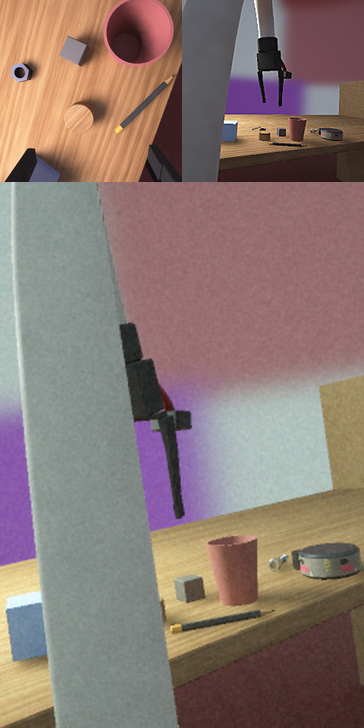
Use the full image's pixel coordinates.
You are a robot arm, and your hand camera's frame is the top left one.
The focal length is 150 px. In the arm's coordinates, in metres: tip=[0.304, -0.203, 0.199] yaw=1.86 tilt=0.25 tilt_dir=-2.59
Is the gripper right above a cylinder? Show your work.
Cylinder: at (79, 117)
Where the gripper would land: (97, 111)
Error right in the image ≈ -0.024 m
Error up in the image ≈ -0.002 m
Image right, in the arm's axes = (cos(yaw), sin(yaw)) = (cos(1.86), sin(1.86)) = (-0.285, 0.958)
Image up, in the arm's axes = (-sin(yaw), cos(yaw)) = (-0.958, -0.285)
Move = error right · image right + error up · image up = -0.024 · (-0.285, 0.958) + (-0.002) · (-0.958, -0.285) = (0.009, -0.022) m
Target = tip + move = (0.304, -0.203) + (0.009, -0.022) = (0.313, -0.225) m
Distance to move = √(0.009² + (-0.022)²) = 0.024 m
Lined up (within 0.02 m)? 0.024 ≥ 0.02, so no
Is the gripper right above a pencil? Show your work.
Pencil: at (143, 105)
Where the gripper would land: (97, 111)
Error right in the image ≈ 0.071 m
Error up in the image ≈ 0.010 m
Image right, in the arm's axes = (cos(yaw), sin(yaw)) = (cos(1.86), sin(1.86)) = (-0.285, 0.958)
Image up, in the arm's axes = (-sin(yaw), cos(yaw)) = (-0.958, -0.285)
Move = error right · image right + error up · image up = 0.071 · (-0.285, 0.958) + 0.010 · (-0.958, -0.285) = (-0.030, 0.065) m
Target = tip + move = (0.304, -0.203) + (-0.030, 0.065) = (0.274, -0.138) m
Distance to move = √((-0.030)² + 0.065²) = 0.072 m
Lined up (within 0.02 m)? 0.072 ≥ 0.02, so no
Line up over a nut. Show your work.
Nut: at (16, 72)
Where the gripper would land: (97, 111)
Error right in the image ≈ -0.121 m
Error up in the image ≈ 0.063 m
Image right, in the arm's axes = (cos(yaw), sin(yaw)) = (cos(1.86), sin(1.86)) = (-0.285, 0.958)
Image up, in the arm's axes = (-sin(yaw), cos(yaw)) = (-0.958, -0.285)
Move = error right · image right + error up · image up = -0.121 · (-0.285, 0.958) + 0.063 · (-0.958, -0.285) = (-0.026, -0.134) m
Target = tip + move = (0.304, -0.203) + (-0.026, -0.134) = (0.278, -0.337) m
Distance to move = √((-0.026)² + (-0.134)²) = 0.136 m
Lined up already (within 0.02 m)? 0.136 ≥ 0.02, so no
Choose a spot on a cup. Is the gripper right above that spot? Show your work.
Cup: at (138, 31)
Where the gripper would land: (97, 111)
Error right in the image ≈ 0.060 m
Error up in the image ≈ 0.114 m
Image right, in the arm's axes = (cos(yaw), sin(yaw)) = (cos(1.86), sin(1.86)) = (-0.285, 0.958)
Image up, in the arm's axes = (-sin(yaw), cos(yaw)) = (-0.958, -0.285)
Move = error right · image right + error up · image up = 0.060 · (-0.285, 0.958) + 0.114 · (-0.958, -0.285) = (-0.126, 0.025) m
Target = tip + move = (0.304, -0.203) + (-0.126, 0.025) = (0.178, -0.178) m
Distance to move = √((-0.126)² + 0.025²) = 0.128 m
Lined up (within 0.02 m)? 0.128 ≥ 0.02, so no
